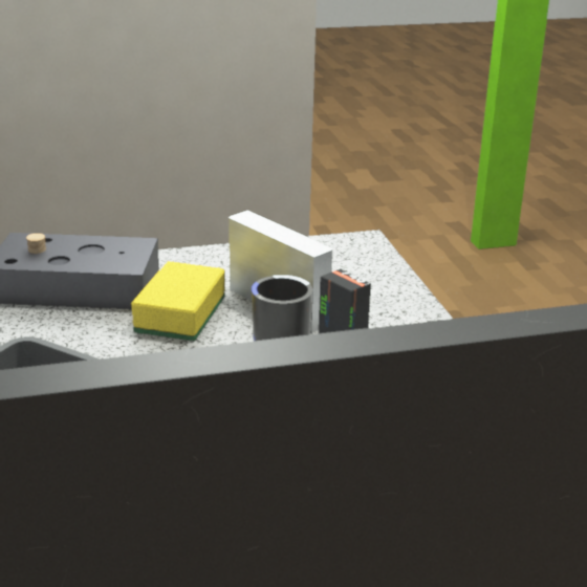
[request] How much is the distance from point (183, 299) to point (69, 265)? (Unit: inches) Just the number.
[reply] 5
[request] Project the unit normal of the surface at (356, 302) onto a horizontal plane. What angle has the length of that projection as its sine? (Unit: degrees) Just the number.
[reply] 90
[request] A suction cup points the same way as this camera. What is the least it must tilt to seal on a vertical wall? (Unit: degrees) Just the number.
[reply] 27
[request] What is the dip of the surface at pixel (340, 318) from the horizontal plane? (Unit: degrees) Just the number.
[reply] 90
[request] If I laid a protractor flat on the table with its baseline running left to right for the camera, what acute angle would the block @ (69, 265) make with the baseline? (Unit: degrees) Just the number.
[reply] 3
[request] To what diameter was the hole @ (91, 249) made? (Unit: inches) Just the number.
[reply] 1
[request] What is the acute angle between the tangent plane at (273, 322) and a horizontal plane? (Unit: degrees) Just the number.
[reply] 89
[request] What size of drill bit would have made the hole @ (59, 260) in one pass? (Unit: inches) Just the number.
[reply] 1
